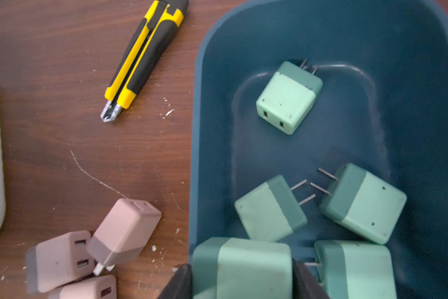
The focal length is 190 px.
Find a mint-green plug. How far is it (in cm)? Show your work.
Position in the image: (251, 286)
Opposite edges: (192, 285), (293, 285)
Size in pixels = 293 - 192 = 101 px
True size ≈ 4.6 cm
Depth = focal length × true size / size in pixels = 190 × 4.6 / 101 = 8.7 cm
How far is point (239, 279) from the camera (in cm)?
8.5
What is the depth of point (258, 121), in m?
0.192
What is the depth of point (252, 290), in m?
0.083
